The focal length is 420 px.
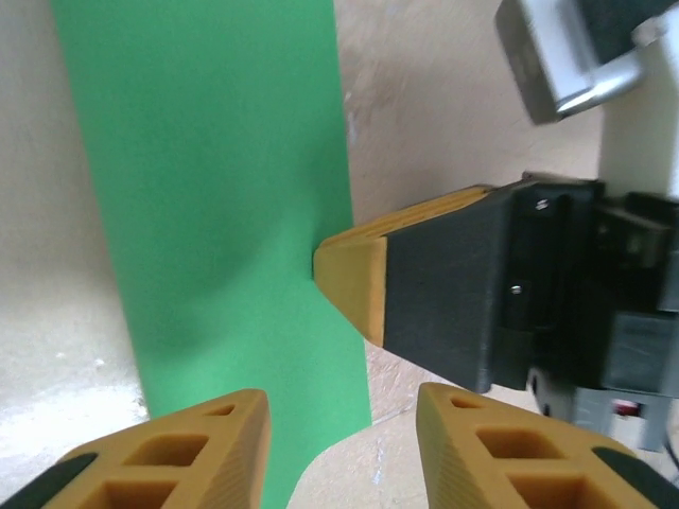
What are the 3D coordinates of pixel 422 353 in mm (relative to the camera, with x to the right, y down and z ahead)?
(27, 31, 126)

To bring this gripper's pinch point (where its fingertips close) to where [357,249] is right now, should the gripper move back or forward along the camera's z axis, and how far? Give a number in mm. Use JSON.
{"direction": "forward", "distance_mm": 34}

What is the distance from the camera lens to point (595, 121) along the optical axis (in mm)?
240

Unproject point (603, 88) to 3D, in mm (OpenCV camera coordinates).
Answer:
(70, -43, 107)

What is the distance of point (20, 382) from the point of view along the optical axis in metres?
0.113

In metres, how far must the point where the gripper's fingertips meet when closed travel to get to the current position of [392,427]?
0.117

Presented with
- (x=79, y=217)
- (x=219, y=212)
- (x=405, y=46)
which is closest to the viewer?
(x=79, y=217)

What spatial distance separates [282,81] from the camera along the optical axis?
13.6 cm

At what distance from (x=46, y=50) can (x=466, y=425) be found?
0.422ft

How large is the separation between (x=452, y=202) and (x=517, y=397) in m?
0.168

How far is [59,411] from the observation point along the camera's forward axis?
120 mm

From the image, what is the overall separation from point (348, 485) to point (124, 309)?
13.1 centimetres

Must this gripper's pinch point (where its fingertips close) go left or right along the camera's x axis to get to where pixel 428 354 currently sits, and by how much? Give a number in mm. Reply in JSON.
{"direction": "right", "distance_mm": 27}

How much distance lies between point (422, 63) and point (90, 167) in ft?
0.415

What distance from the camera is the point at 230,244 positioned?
0.138 meters

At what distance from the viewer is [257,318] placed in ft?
0.486

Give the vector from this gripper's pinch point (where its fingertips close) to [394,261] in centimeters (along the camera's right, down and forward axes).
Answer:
(1.6, -3.1, 2.8)

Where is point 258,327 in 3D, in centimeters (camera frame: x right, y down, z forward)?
(-2.8, 2.7, 14.9)

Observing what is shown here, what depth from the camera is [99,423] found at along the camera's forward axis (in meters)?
0.126

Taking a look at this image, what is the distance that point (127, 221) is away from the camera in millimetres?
120

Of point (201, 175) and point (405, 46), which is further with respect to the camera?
point (405, 46)

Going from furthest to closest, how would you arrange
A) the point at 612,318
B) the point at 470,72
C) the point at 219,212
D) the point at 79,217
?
the point at 470,72 → the point at 219,212 → the point at 79,217 → the point at 612,318

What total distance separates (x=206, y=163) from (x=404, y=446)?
0.164 m

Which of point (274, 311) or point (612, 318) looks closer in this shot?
point (612, 318)

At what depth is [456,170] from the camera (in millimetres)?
187

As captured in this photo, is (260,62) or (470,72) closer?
(260,62)

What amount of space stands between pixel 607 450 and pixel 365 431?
0.139 metres
